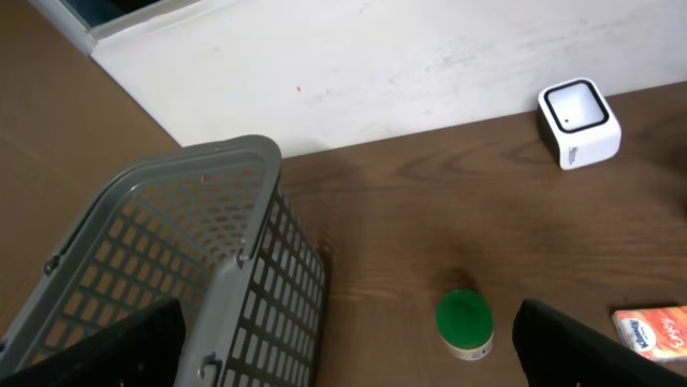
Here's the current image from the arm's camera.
How should I move, left or right, to get my gripper in line with the green-lidded jar?
=> Right.
How far in front of the end effector tip, along its axis, is the green-lidded jar (inches)? No need to be exact.
=> 10 inches.
